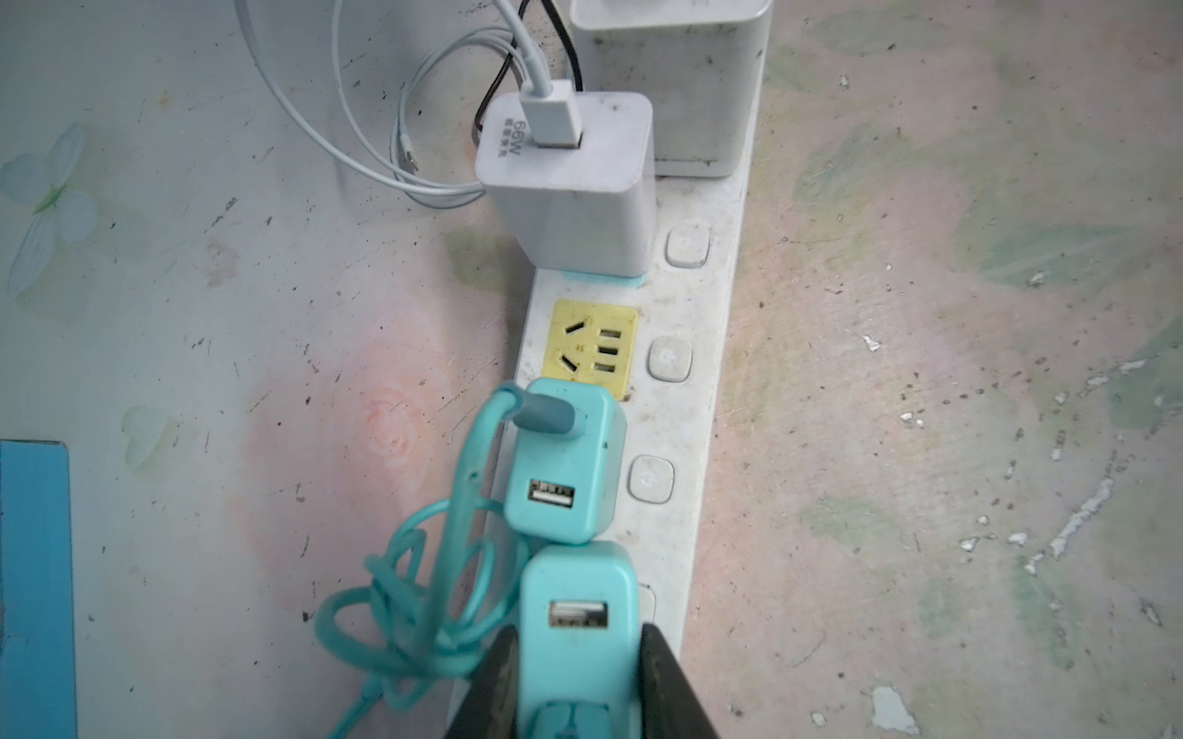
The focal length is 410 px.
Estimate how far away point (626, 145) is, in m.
0.111
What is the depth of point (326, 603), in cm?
18.7
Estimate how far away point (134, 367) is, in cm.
23.3
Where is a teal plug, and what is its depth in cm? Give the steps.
Location: (577, 606)
Endpoints: (520, 639), (639, 639)
Span in the image = 639 - 520 = 119 px
True span ≈ 2.2 cm
Depth = focal length * true span / span in the image = 410 * 2.2 / 119 = 7.6 cm
